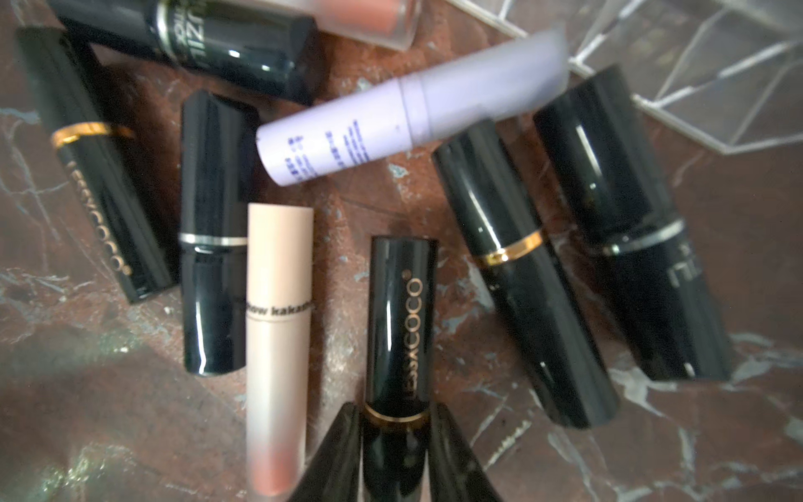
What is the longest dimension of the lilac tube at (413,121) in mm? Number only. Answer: 81
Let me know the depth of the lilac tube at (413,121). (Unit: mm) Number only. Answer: 74
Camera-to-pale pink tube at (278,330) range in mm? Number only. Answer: 82
